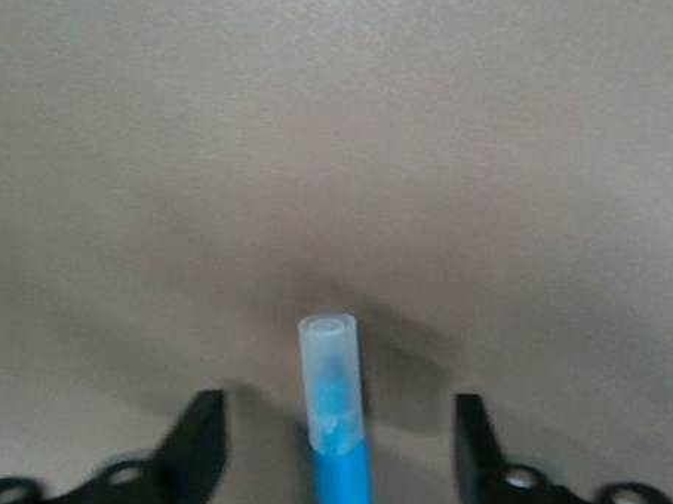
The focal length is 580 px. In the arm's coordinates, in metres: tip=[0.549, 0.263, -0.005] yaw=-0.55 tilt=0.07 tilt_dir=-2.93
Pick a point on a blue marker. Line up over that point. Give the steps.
Blue marker: pixel (326, 335)
Going straight down, the gripper lands at: (343, 421)
Offset right in the image ~ -0.004 m
Offset up in the image ~ 0.027 m
Image right, in the arm's axes = (cos(yaw), sin(yaw)) = (cos(-0.55), sin(-0.55)) = (0.853, -0.523)
Image up, in the arm's axes = (-sin(yaw), cos(yaw)) = (0.523, 0.853)
Move = offset right * image right + offset up * image up = -0.004 * (0.853, -0.523) + 0.027 * (0.523, 0.853) = (0.011, 0.025) m
Target = tip + move = (0.549, 0.263) + (0.011, 0.025) = (0.560, 0.288) m
Distance to move = sqrt(0.011**2 + 0.025**2) = 0.027 m
Lined up before moving (within 0.02 m)? 0.027 >= 0.02, so no
